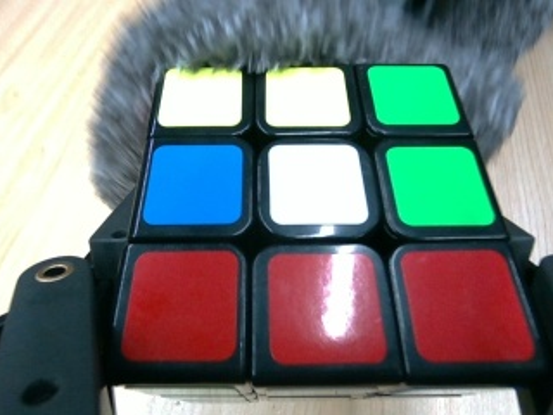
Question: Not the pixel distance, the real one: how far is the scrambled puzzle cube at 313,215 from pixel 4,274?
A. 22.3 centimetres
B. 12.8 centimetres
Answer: A

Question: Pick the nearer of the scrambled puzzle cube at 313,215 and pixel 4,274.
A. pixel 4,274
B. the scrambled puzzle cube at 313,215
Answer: B

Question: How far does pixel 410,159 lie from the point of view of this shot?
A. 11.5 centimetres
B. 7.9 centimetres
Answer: B

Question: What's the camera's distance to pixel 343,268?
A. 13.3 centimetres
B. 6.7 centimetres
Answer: B

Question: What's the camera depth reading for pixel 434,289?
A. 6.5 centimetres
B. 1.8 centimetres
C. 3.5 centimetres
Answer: A

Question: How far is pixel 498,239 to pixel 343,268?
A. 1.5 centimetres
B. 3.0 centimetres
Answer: B

